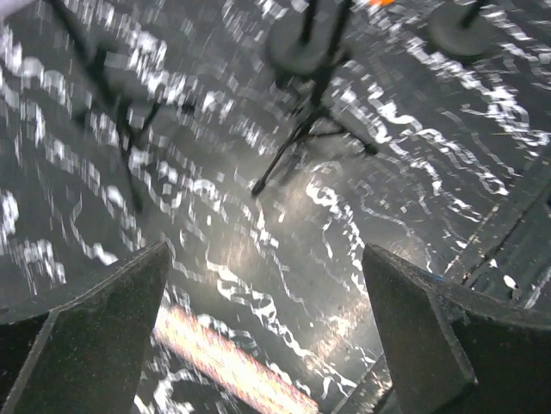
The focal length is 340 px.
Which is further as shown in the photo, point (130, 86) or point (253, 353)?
point (130, 86)

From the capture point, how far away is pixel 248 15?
0.52 meters

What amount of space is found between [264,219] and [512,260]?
0.33 meters

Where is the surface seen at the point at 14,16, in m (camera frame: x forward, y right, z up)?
(0.489, -0.373, 0.282)

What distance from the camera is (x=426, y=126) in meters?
0.49

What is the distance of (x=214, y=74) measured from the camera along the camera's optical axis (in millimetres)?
485

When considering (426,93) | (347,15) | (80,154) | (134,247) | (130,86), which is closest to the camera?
(347,15)

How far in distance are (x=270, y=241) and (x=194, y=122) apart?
0.19 m

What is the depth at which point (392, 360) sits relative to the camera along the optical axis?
0.12 meters

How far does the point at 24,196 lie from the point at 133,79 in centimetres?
20.9

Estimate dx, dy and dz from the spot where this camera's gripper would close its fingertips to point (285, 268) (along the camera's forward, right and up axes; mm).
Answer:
(263, 22, -54)

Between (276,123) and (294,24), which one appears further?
(294,24)

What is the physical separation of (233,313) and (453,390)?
0.34 meters

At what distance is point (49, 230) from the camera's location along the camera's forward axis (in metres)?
0.40

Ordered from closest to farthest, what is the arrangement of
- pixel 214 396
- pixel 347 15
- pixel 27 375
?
pixel 27 375
pixel 347 15
pixel 214 396

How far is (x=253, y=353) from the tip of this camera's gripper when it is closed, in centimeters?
27.5

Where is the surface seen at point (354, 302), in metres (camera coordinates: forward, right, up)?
(0.407, 0.103, -0.112)

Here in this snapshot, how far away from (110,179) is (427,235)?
416mm

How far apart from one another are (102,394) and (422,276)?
0.10 m

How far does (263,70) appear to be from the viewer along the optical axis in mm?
494

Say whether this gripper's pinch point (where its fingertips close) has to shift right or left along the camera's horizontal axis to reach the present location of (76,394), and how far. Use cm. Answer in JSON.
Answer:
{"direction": "left", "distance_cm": 4.4}

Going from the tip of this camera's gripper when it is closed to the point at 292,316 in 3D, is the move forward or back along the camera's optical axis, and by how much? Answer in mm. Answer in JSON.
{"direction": "forward", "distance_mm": 247}

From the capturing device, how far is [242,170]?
0.45m

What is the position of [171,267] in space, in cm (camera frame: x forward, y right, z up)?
(40.3, -11.6, -6.9)

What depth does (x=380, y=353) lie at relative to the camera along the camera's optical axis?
15.47 inches

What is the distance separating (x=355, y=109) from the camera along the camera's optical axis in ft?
1.59

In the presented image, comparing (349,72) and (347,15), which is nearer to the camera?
(347,15)
